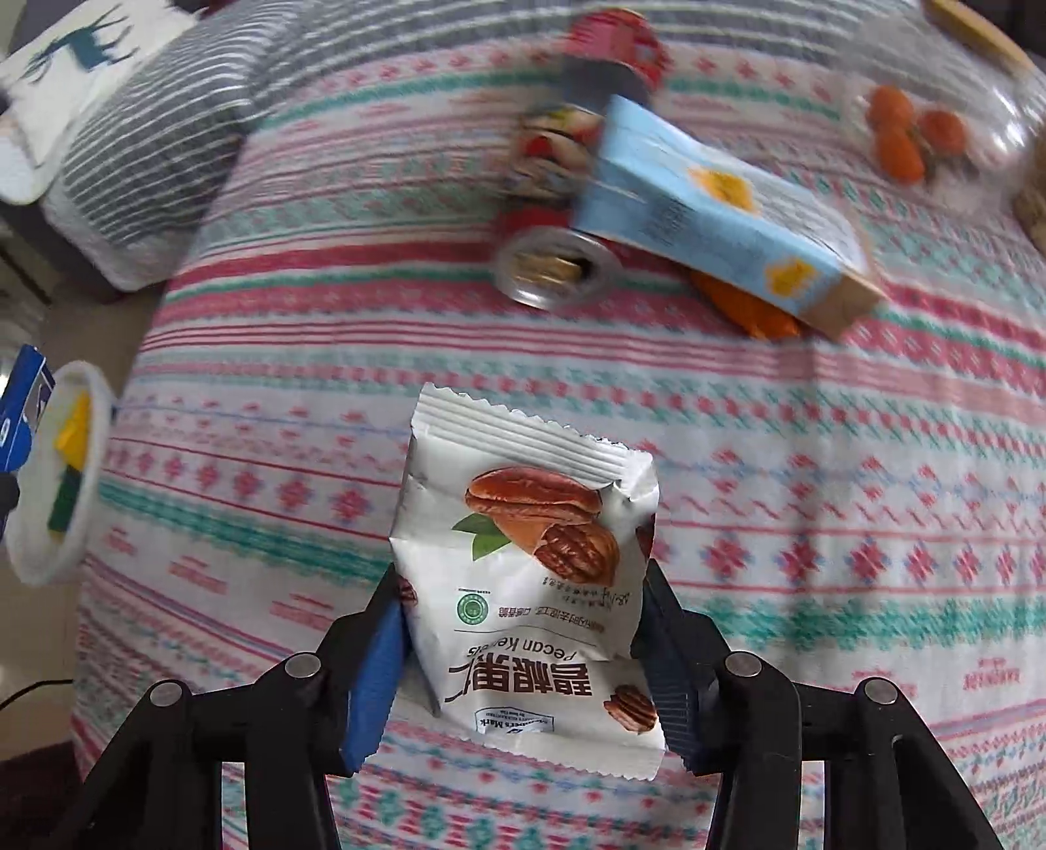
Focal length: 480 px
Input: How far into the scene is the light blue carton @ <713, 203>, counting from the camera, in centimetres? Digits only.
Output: 13.3
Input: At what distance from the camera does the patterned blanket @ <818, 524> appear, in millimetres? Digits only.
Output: 147
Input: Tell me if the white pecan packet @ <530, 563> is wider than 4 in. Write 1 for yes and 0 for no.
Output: 0
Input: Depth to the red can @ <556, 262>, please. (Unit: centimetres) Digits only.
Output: 17.6
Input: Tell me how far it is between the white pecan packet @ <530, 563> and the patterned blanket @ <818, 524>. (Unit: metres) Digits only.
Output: 0.115
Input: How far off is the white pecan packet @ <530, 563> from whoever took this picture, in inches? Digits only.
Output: 3.9
